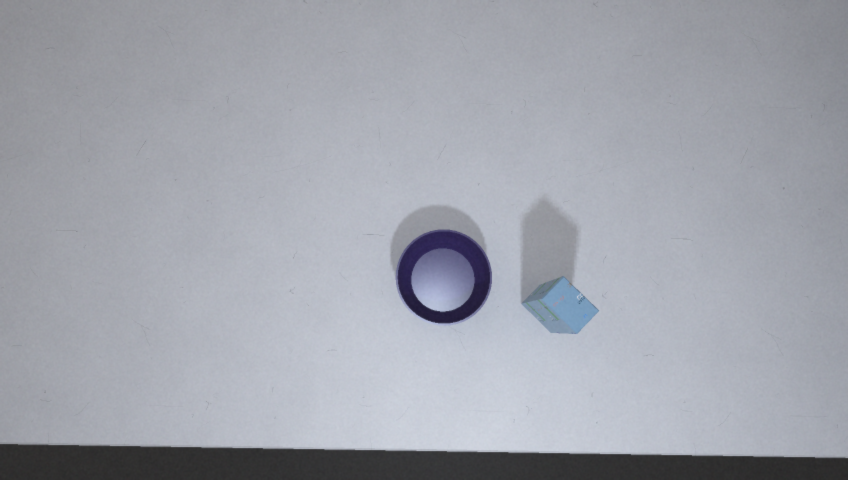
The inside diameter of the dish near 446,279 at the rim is 8 centimetres.
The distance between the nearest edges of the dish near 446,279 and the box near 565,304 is 3 centimetres.
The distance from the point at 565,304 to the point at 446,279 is 13 centimetres.
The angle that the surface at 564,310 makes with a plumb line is 89 degrees.
